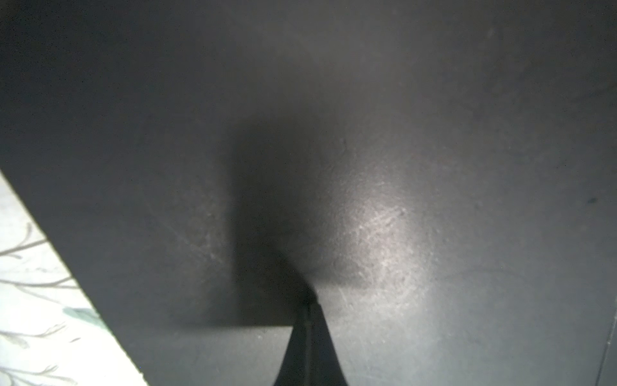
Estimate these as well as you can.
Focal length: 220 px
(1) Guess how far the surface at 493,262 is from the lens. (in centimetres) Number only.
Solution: 9.4
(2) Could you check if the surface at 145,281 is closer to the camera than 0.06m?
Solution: No
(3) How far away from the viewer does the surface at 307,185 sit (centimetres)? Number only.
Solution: 7.8
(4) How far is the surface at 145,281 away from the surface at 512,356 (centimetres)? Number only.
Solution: 18.1
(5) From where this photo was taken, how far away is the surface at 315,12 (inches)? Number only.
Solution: 2.4
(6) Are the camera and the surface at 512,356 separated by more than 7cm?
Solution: Yes
